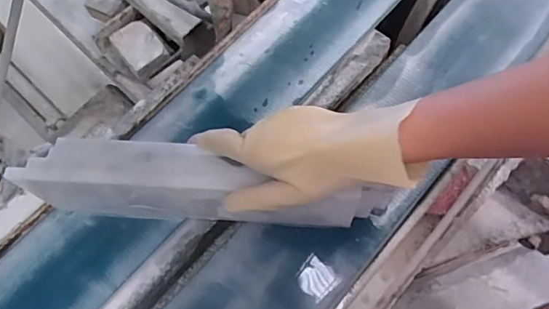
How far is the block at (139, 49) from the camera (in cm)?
81.4
